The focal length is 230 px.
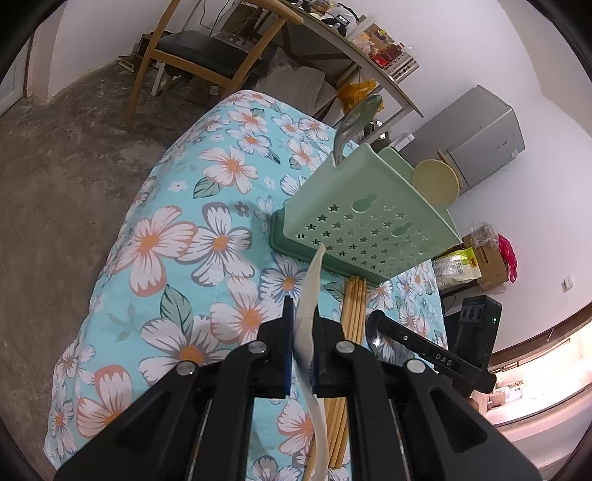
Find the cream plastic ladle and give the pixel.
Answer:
(309, 307)

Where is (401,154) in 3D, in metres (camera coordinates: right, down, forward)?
(1.100, -0.998, 2.053)

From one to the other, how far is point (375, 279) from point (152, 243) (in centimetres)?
27.2

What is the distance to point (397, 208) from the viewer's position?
0.187 m

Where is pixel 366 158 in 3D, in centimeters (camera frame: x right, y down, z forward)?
(5.1, -6.5, 14.8)

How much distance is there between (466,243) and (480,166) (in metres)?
0.836

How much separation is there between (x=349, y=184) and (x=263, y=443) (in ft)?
0.718

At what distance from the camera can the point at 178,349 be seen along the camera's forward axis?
13.1cm

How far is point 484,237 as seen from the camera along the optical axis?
138.4 cm

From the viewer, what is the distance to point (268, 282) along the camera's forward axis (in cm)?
20.5

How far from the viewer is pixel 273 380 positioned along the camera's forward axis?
65mm

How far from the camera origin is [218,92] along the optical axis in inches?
36.90

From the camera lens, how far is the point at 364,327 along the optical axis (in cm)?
25.7

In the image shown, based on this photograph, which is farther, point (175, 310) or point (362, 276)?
point (362, 276)

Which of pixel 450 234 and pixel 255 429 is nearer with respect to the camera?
pixel 255 429

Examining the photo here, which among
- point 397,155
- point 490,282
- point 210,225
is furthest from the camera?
point 490,282

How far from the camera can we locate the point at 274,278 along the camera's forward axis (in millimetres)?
213

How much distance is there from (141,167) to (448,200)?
895mm
